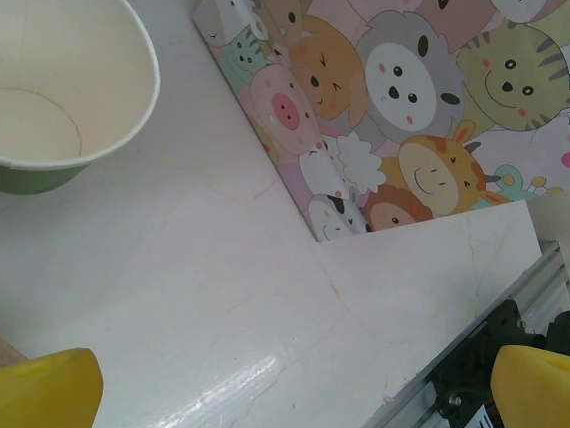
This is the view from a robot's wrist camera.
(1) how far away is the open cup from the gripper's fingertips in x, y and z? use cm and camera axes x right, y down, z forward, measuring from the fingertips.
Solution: (-14.0, -10.9, 13.2)
